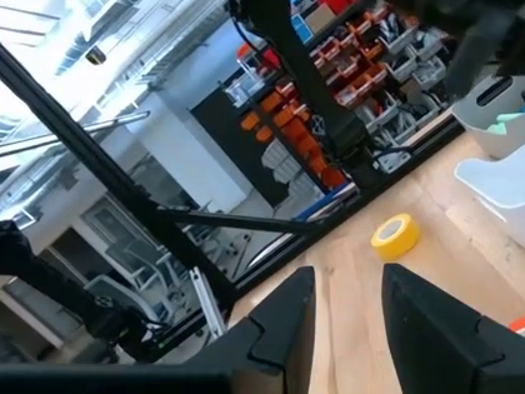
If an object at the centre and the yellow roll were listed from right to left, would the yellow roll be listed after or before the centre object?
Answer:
before
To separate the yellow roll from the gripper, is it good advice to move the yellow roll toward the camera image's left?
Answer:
no
